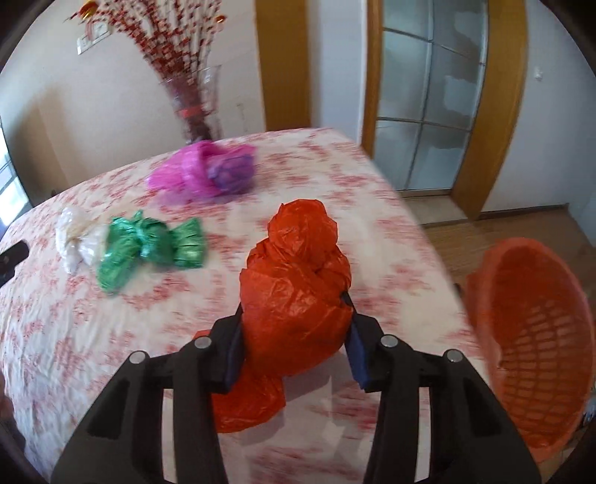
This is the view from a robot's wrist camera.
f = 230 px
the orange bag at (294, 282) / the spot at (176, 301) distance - 0.113 m.
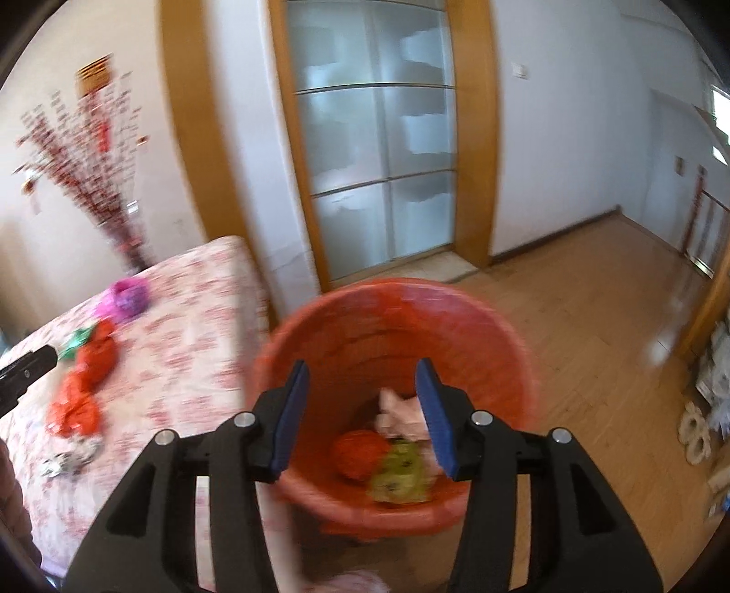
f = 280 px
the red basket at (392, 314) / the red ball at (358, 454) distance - 0.215 m.
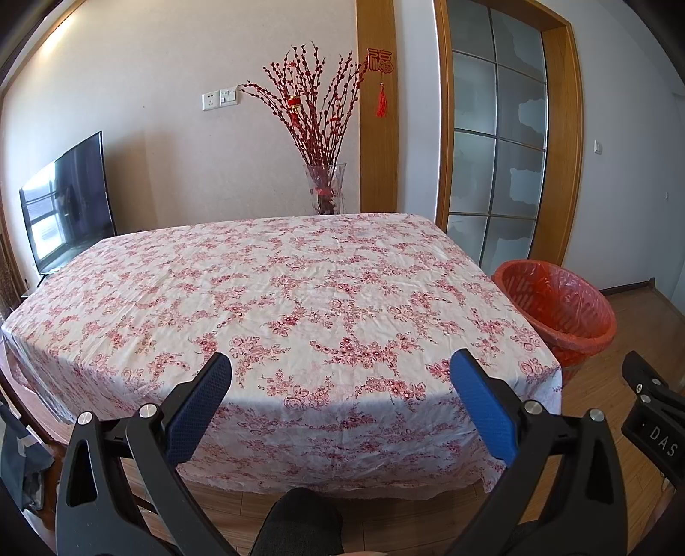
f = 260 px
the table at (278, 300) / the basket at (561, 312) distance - 0.611 m.
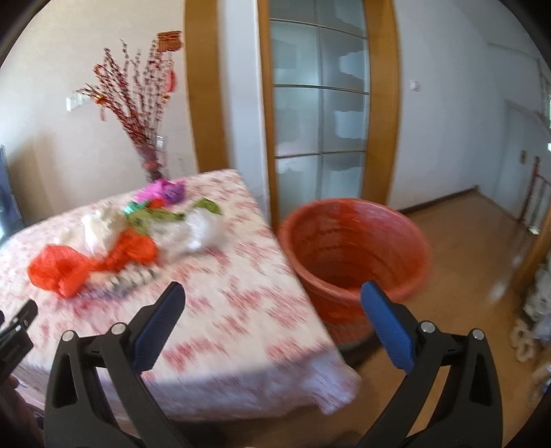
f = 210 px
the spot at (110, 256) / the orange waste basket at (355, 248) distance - 0.521 m.
